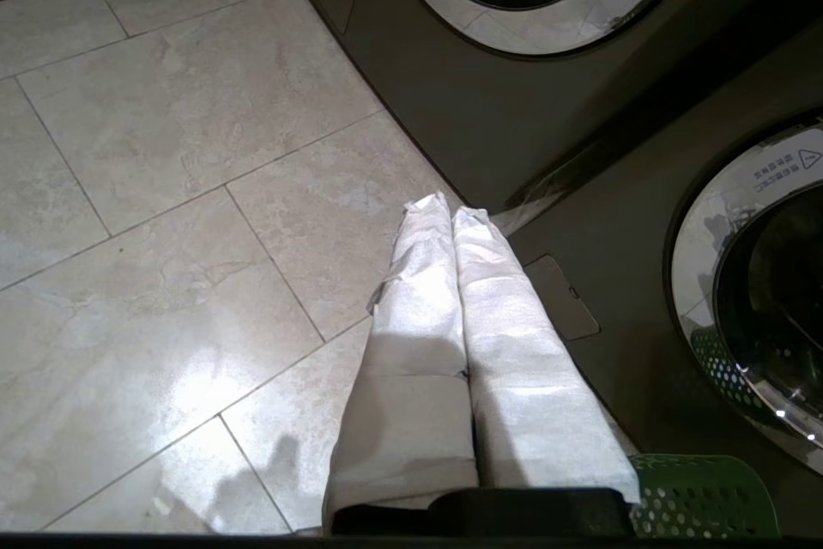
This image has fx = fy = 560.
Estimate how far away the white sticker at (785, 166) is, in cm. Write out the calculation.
Physical span ≈ 5.6 cm
Edge pixels: (775, 143), (796, 189)
Apparent span = √((796 − 775)² + (189 − 143)²) = 51 px
Depth = focal length × physical span / apparent span = 560 × 5.6 / 51 = 61.5 cm
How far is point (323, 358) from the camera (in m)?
0.963
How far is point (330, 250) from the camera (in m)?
1.026
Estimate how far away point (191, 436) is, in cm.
86.6
